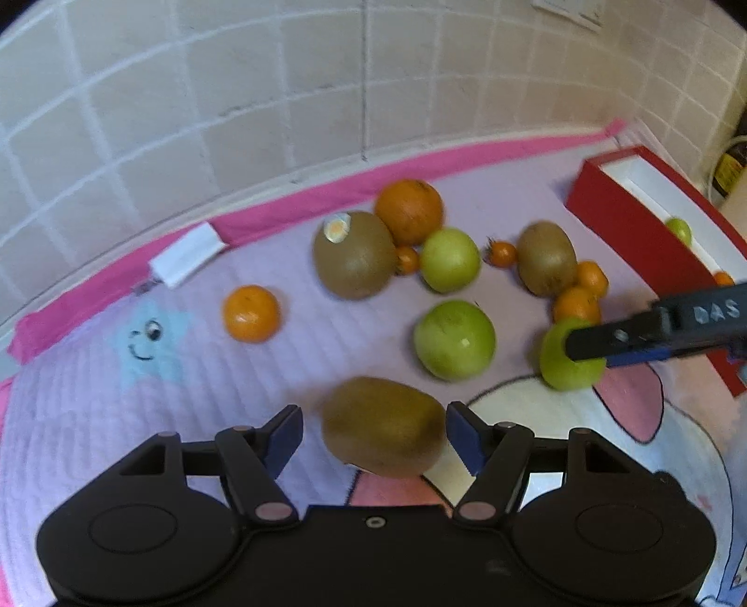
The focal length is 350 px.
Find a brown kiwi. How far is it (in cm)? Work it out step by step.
Location: (356, 264)
Edge pixels: (342, 214), (367, 296)
Span in the image = sqrt((367 - 342)^2 + (296 - 214)^2) = 86 px
Actual span ≈ 6.1 cm
Distance from the camera = focal length * actual span / span in the image = 350 * 6.1 / 86 = 24.8 cm
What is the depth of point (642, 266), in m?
0.283
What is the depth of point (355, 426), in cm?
16.4
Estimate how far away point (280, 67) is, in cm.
21.1
